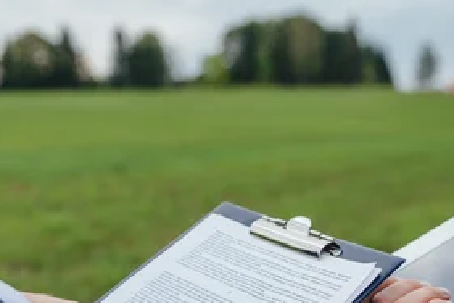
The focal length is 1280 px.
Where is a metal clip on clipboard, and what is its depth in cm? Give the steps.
Position in the image: (295, 236)
Edge pixels: (253, 223), (340, 249)
Span in pixels = √((340 - 253)² + (249 - 223)²) = 91 px
Physical span ≈ 7.8 cm
Depth = focal length · physical span / span in pixels = 1280 · 7.8 / 91 = 109.7 cm
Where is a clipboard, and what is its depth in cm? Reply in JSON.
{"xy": [260, 229], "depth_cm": 112.6}
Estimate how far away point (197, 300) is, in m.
1.088
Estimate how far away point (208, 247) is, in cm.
114.0
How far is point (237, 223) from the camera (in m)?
1.155
